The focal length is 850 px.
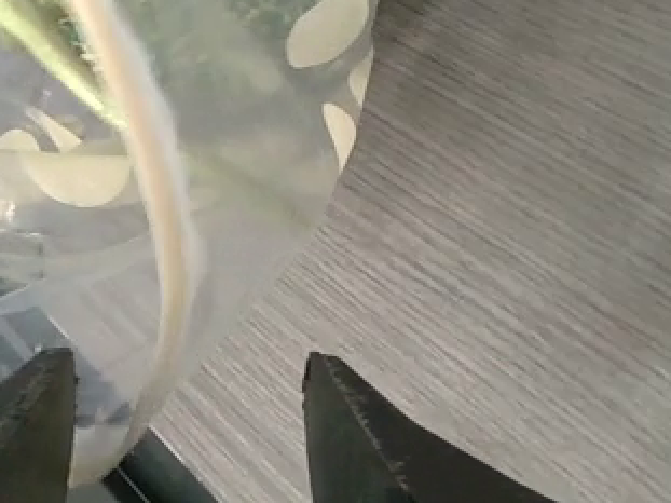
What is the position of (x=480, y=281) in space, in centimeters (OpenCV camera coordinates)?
(4.2, 0.9, 26.2)

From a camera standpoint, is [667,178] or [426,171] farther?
[426,171]

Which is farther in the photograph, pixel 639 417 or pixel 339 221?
pixel 339 221

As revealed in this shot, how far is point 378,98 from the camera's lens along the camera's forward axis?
0.908 ft

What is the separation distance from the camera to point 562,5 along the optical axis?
0.804ft

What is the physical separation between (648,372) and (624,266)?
0.094ft

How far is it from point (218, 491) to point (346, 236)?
4.57 inches

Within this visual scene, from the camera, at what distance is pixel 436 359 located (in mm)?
272

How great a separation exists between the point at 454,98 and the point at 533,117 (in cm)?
2.5

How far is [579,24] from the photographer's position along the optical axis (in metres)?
0.243

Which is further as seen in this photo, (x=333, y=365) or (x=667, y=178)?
(x=667, y=178)

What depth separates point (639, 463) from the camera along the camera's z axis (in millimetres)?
241

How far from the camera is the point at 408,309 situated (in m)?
0.276

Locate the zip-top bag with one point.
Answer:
[156, 76]

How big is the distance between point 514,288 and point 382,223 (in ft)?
0.154

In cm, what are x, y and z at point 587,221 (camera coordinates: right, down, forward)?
(6.8, -0.8, 24.4)

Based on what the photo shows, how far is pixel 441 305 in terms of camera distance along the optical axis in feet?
0.885

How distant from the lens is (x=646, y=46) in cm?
23.4
